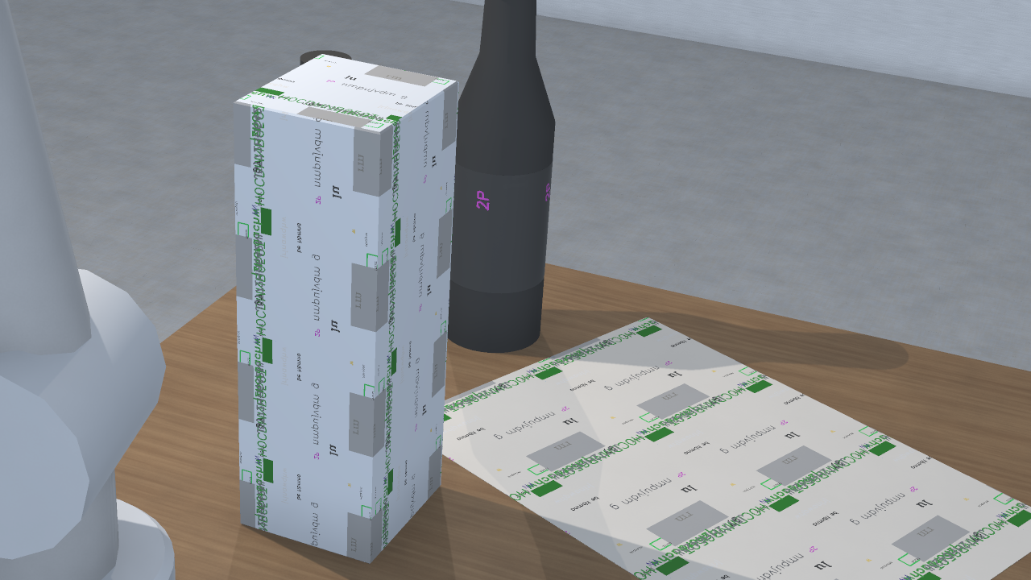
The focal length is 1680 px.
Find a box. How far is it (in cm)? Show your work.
Pixel: (342, 299)
Edge pixels: (325, 549), (348, 59)
Size in the image = sqrt((348 - 325)**2 + (549 - 59)**2) = 491 px
Physical size ~ 23.6 cm
Distance = focal length * physical size / size in the image = 1680 * 23.6 / 491 = 80.7 cm
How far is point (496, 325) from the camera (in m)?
1.002
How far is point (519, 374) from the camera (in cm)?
98.8
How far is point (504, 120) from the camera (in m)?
0.948
